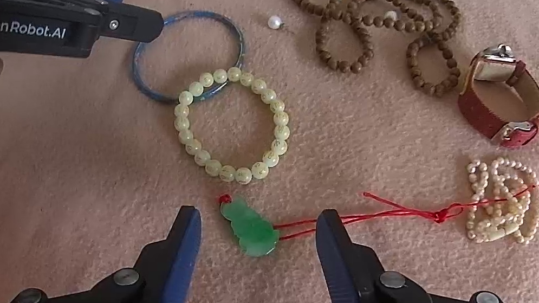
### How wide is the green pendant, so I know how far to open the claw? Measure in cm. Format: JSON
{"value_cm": 1.5}

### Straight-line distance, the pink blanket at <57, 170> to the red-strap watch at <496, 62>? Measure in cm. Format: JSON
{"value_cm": 26.4}

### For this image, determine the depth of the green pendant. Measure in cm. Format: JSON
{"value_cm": 14.1}

